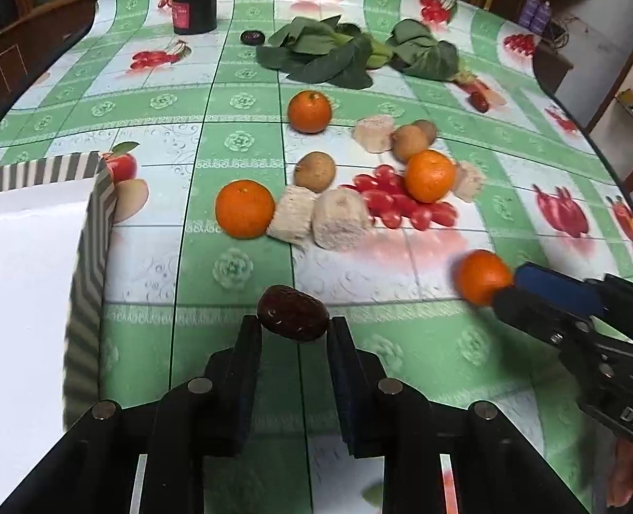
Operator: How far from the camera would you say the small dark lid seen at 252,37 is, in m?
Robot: 0.287 m.
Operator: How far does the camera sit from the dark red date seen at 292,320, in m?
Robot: 0.117 m.
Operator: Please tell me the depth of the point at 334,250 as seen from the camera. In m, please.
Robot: 0.174 m.
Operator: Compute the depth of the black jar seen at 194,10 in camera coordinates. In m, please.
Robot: 0.277 m.
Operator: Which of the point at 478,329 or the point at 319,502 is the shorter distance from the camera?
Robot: The point at 319,502.
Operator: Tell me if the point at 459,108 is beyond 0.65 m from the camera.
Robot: No.
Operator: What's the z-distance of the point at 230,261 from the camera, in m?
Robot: 0.160 m.
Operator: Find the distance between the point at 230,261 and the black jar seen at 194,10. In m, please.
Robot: 0.335 m.
